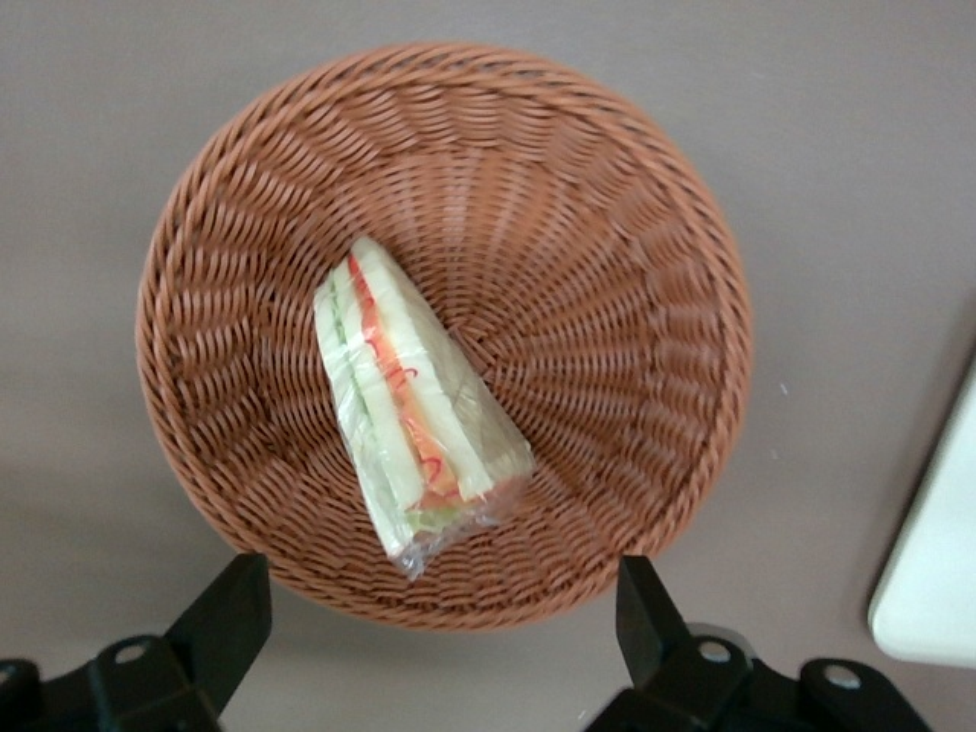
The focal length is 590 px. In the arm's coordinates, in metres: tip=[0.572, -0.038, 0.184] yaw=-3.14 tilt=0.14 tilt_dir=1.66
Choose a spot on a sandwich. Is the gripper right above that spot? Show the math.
Sandwich: at (407, 414)
Going straight down, the gripper lands at: (456, 464)
Offset right in the image ~ -0.020 m
Offset up in the image ~ 0.012 m
Image right, in the arm's axes = (cos(yaw), sin(yaw)) = (cos(-3.14), sin(-3.14)) = (-1.000, -0.002)
Image up, in the arm's axes = (-sin(yaw), cos(yaw)) = (0.002, -1.000)
Move = offset right * image right + offset up * image up = -0.020 * (-1.000, -0.002) + 0.012 * (0.002, -1.000) = (0.020, -0.012) m
New position = tip + move = (0.572, -0.038) + (0.020, -0.012) = (0.592, -0.050) m
Distance to move = sqrt(0.020**2 + (-0.012)**2) = 0.023 m
Lined up (within 0.02 m)? 0.023 >= 0.02, so no
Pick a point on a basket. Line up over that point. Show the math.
Basket: at (610, 231)
Going straight down, the gripper lands at: (456, 464)
Offset right in the image ~ 0.077 m
Offset up in the image ~ 0.077 m
Image right, in the arm's axes = (cos(yaw), sin(yaw)) = (cos(-3.14), sin(-3.14)) = (-1.000, -0.002)
Image up, in the arm's axes = (-sin(yaw), cos(yaw)) = (0.002, -1.000)
Move = offset right * image right + offset up * image up = 0.077 * (-1.000, -0.002) + 0.077 * (0.002, -1.000) = (-0.077, -0.077) m
New position = tip + move = (0.572, -0.038) + (-0.077, -0.077) = (0.495, -0.115) m
Distance to move = sqrt((-0.077)**2 + (-0.077)**2) = 0.109 m
Already lined up (within 0.02 m)? 0.109 >= 0.02, so no
